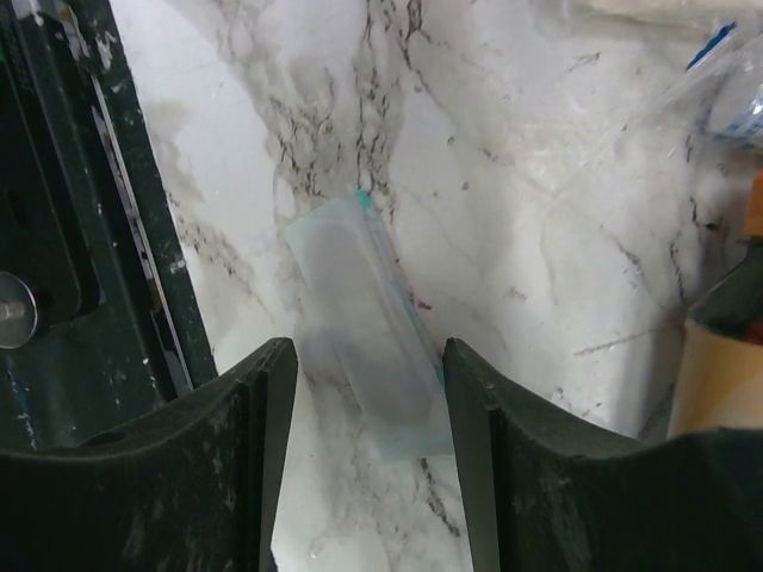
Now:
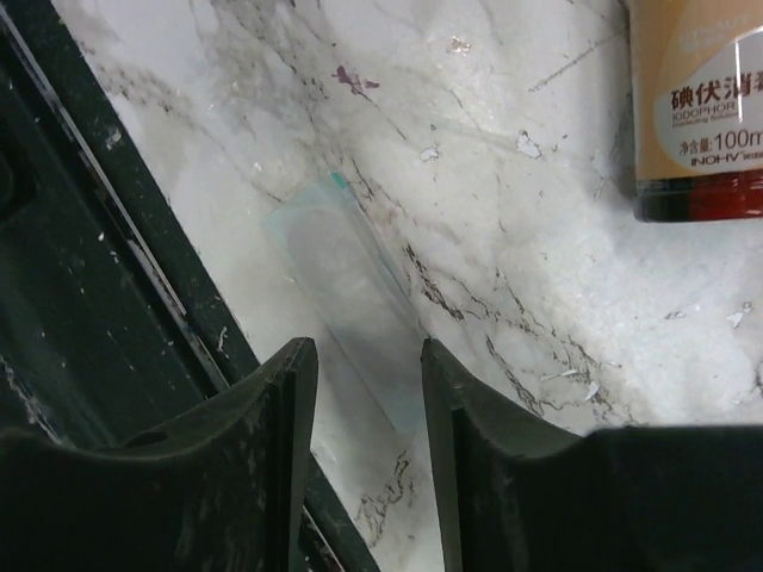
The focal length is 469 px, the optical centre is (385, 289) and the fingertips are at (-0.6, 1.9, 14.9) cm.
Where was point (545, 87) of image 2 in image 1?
[590, 355]
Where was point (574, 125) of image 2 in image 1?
[610, 397]
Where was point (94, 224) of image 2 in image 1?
[142, 349]
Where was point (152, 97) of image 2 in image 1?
[219, 257]
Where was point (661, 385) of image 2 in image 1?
out of view
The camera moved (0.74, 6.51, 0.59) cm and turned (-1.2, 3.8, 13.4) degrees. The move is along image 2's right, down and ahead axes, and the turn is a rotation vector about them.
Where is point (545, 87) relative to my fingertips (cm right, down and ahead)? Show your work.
Same point in image 1: (590, 355)
Lens distortion: small
Corrected for the turn = (590, 355) rotated by (1.2, -3.8, -13.4) degrees = (562, 299)
Disparity in y = 299 − 87 = 212 px
Pixels from centre = 299 − 289 = 10 px
Depth = (focal length × move down − pixels from centre × move ahead) ÷ disparity = (469 × 6.51 − 10 × 0.59) ÷ 212 = (3053.19 − 5.9) ÷ 212 = 3047.29 ÷ 212 = 14.4 cm
Right of the camera = (x − centre x) × depth ÷ focal length = (545 − 385) × 14.4 ÷ 469 = 4.9 cm
Down from the camera = (y − centre y) × depth ÷ focal length = (87 − 289) × 14.4 ÷ 469 = -6.2 cm
Offset = (right, down, depth) − fingertips = (4.9, -6.2, 14.4) − (-0.6, 1.9, 14.9) = (5.5, -8.1, -0.5) cm
If I closed now, would that point be between the fingertips? no
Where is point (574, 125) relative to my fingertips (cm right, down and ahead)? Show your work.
Same point in image 1: (610, 397)
Lens distortion: small
Corrected for the turn = (610, 397) rotated by (1.2, -3.8, -13.4) degrees = (589, 334)
Disparity in y = 334 − 125 = 209 px
Pixels from centre = 334 − 289 = 45 px
Depth = (focal length × move down − pixels from centre × move ahead) ÷ disparity = (469 × 6.51 − 45 × 0.59) ÷ 209 = (3053.19 − 26.55) ÷ 209 = 3026.64 ÷ 209 = 14.5 cm
Right of the camera = (x − centre x) × depth ÷ focal length = (574 − 385) × 14.5 ÷ 469 = 5.8 cm
Down from the camera = (y − centre y) × depth ÷ focal length = (125 − 289) × 14.5 ÷ 469 = -5.1 cm
Offset = (right, down, depth) − fingertips = (5.8, -5.1, 14.5) − (-0.6, 1.9, 14.9) = (6.4, -7.0, -0.4) cm
If I closed now, would that point be between the fingertips? no
